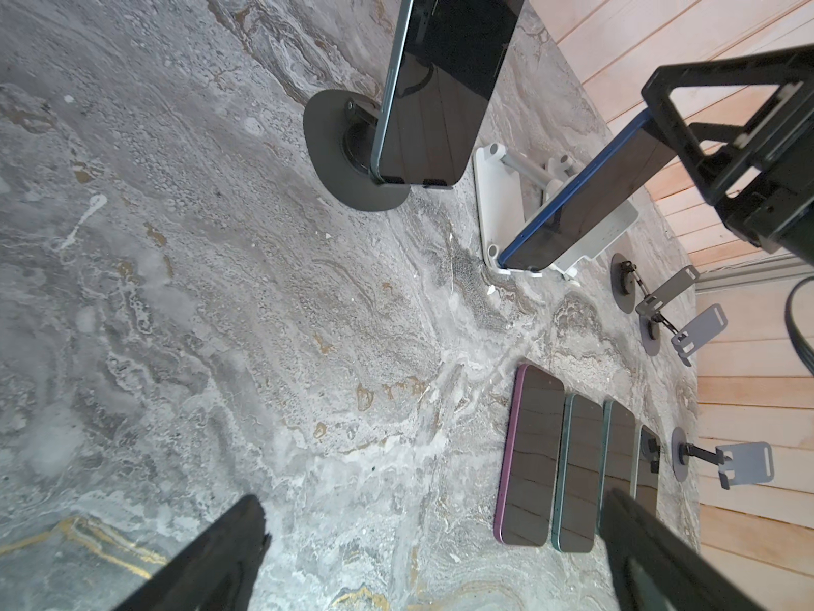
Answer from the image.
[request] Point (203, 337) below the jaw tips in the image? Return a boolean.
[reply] False.
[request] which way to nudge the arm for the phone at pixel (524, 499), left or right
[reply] Right.
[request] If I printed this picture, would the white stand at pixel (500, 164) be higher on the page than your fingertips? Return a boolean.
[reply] True.
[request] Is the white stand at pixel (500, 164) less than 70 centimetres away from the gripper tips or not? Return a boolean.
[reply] True
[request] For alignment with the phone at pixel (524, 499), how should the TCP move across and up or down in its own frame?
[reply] Right by 85 millimetres and down by 187 millimetres.
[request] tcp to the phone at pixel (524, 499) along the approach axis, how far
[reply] 142 millimetres.
